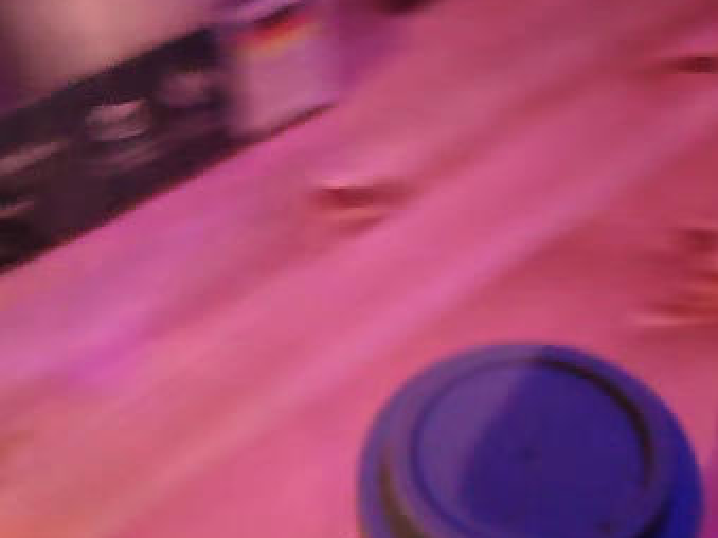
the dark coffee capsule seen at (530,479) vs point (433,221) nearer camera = dark coffee capsule seen at (530,479)
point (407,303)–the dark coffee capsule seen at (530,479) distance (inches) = 9
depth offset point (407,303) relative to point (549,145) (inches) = -2
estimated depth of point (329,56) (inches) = 16
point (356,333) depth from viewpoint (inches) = 12
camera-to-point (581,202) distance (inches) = 13
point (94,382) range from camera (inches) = 12
